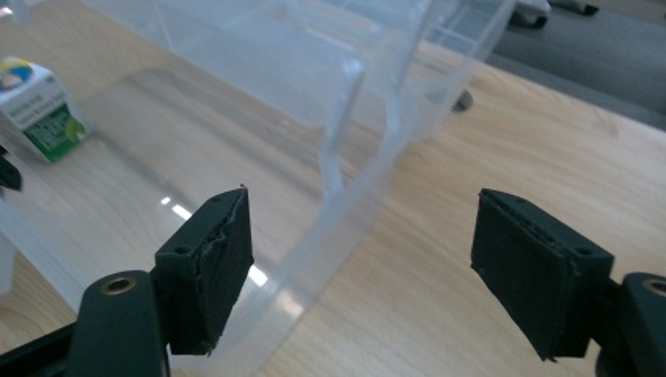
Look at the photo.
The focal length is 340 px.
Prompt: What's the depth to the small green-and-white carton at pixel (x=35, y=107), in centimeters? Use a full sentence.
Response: The range from the camera to the small green-and-white carton at pixel (x=35, y=107) is 25.8 centimeters.

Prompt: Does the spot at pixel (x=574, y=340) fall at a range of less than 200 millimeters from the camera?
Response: Yes

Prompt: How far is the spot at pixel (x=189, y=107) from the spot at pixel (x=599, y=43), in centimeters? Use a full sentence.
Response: The segment joining the spot at pixel (x=189, y=107) and the spot at pixel (x=599, y=43) has a length of 181.4 centimeters.

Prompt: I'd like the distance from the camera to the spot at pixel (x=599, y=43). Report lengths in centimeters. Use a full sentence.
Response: The camera sees the spot at pixel (x=599, y=43) at a depth of 146.7 centimeters.

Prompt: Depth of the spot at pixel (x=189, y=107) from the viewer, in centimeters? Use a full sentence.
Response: The spot at pixel (x=189, y=107) is at a depth of 32.9 centimeters.

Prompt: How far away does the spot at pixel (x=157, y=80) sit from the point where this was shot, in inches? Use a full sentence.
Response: The spot at pixel (x=157, y=80) is at a depth of 13.9 inches.

